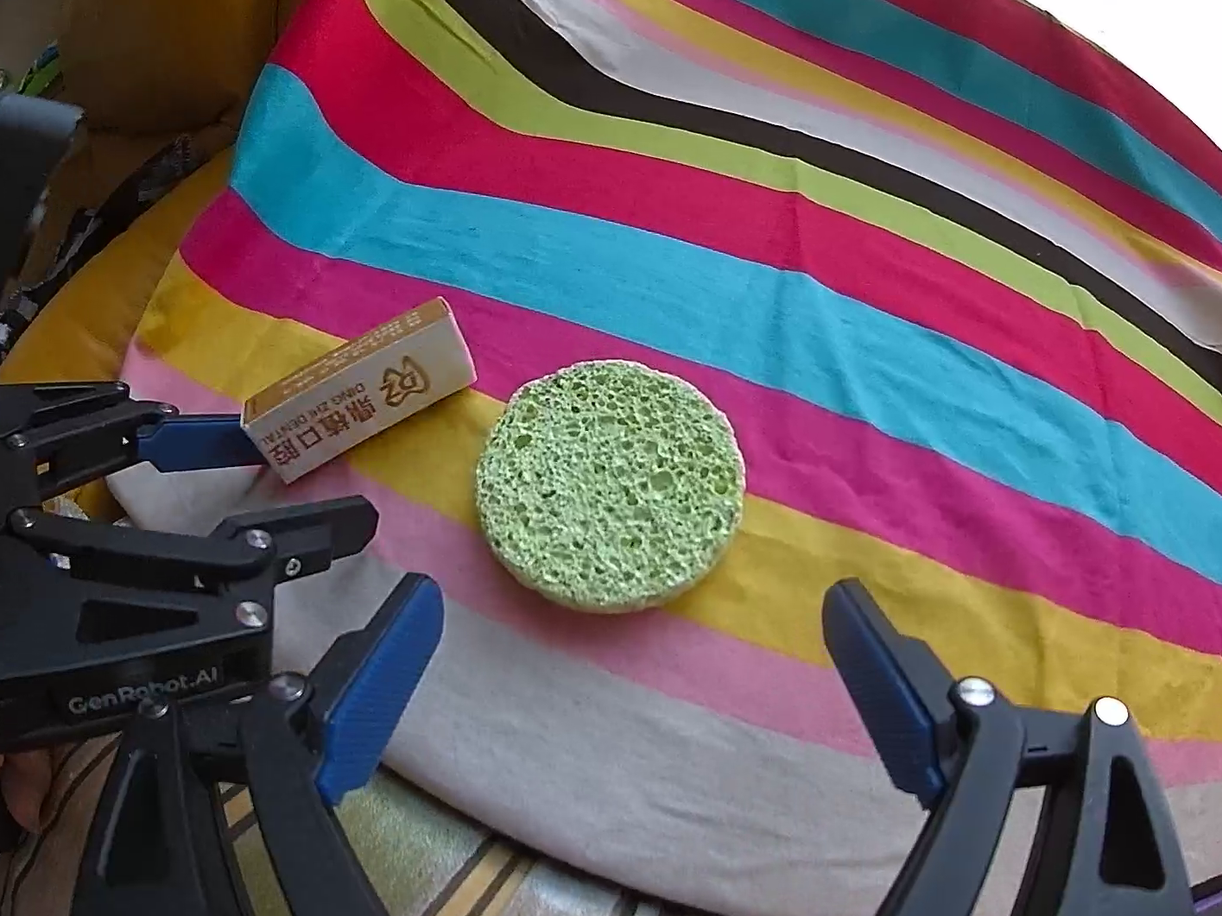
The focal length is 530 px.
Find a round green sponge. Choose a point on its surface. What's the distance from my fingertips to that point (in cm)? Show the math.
Where the fingertips would meet: at (638, 578), depth ≈ 12.9 cm
Round green sponge: at (609, 469), depth ≈ 15.1 cm
Ahead = object depth - fingertip depth = 15.1 - 12.9 = 2.2 cm
Right of the fingertips ≈ -0.8 cm
Down from the fingertips ≈ -2.6 cm
Total distance = √(ahead² + right² + down²) = √(2.2² + (-0.8)² + (-2.6)²) = 3.5 cm
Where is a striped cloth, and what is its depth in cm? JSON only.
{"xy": [997, 329], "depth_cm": 21.0}
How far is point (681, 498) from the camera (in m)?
0.148
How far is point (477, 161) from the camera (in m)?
0.258
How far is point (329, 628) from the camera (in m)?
0.138
